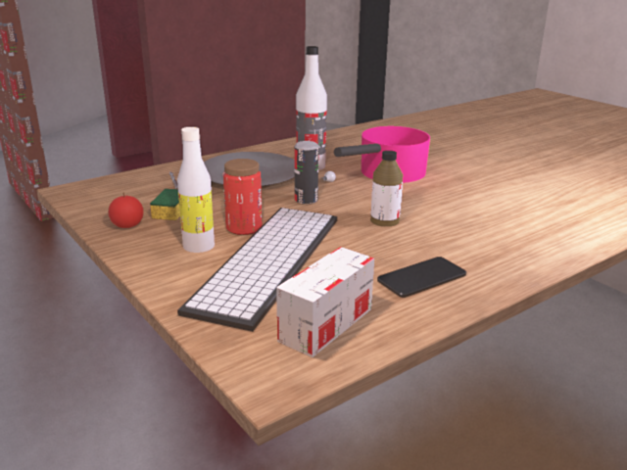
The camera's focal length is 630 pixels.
Distance of the bottle at (x=195, y=196) from the lens (m)? No need to be exact.
1.1 meters
Checking: how far is pixel (x=247, y=200) from my camera right now (m)? No need to be exact.
1.2 meters
Is the camera closer to pixel (x=265, y=159) than to the jar at (x=242, y=196)? Return a boolean.
false
Please verify whether the lens is less than 0.6 meters from the phone at (x=421, y=276). Return a boolean.
false
